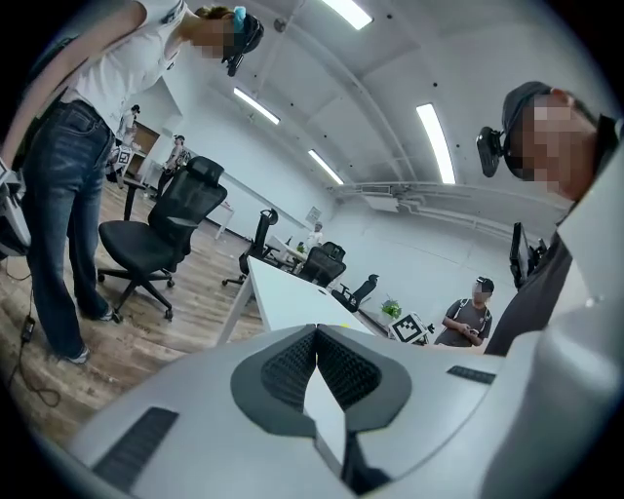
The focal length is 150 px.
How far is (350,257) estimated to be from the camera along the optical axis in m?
4.021

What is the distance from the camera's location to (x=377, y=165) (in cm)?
313.2

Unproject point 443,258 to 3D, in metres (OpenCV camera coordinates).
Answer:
(2.476, 0.137, 2.334)

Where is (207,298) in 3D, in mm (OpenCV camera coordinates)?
(-1073, 471, 1253)

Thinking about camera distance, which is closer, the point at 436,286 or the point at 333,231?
the point at 436,286

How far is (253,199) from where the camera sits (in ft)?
13.493

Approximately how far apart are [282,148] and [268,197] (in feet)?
5.273

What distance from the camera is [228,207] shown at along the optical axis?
2.916 meters

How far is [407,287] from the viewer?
2646mm

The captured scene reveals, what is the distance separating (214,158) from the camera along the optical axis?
3233 mm

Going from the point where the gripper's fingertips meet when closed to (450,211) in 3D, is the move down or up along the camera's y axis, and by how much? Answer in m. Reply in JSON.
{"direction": "up", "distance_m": 0.747}

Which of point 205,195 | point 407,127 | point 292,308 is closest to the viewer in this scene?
point 292,308

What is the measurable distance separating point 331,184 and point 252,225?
296.5 centimetres

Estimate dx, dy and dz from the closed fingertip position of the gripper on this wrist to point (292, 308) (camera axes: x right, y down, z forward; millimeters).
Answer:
(-84, 147, 388)

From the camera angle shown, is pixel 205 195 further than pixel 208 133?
No

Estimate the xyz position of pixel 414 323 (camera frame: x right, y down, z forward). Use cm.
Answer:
(23.1, 16.5, 28.4)

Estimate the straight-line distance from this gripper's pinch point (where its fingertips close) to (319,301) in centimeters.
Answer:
66.8

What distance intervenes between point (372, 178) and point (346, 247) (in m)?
2.081

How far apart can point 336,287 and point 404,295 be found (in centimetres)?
147.8

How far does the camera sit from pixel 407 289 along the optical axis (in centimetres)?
262.4

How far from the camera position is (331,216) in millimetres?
5493

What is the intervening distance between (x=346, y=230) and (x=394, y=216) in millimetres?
1520

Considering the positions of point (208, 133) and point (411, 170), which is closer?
point (411, 170)

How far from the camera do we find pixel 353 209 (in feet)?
15.840

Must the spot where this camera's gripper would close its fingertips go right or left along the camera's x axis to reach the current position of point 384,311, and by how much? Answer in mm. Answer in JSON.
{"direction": "right", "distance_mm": 526}

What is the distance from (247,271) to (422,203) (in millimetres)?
3520

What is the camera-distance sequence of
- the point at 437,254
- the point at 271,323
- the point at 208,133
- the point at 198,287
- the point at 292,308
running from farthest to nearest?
1. the point at 208,133
2. the point at 437,254
3. the point at 198,287
4. the point at 292,308
5. the point at 271,323
